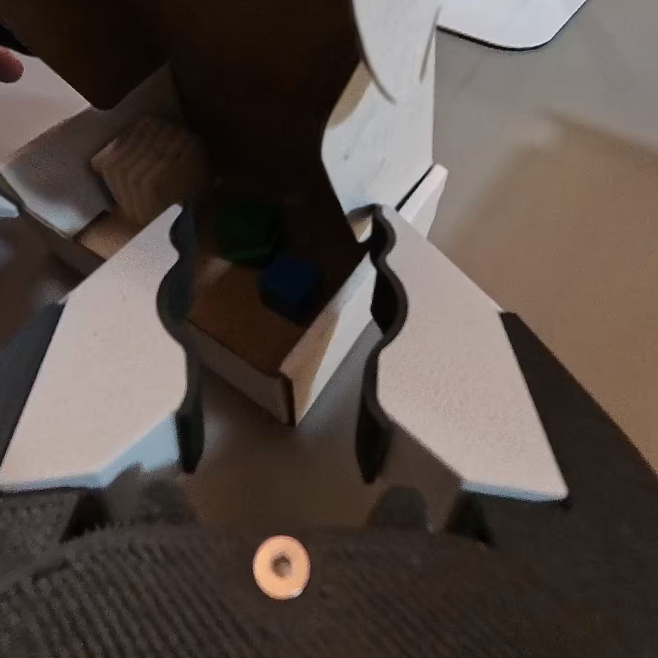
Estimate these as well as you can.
The spot at (413, 395) sits 79 millimeters from the camera.
The spot at (604, 207) is at a depth of 239 millimeters.
The range from the camera to the spot at (456, 50) is 301 millimeters.
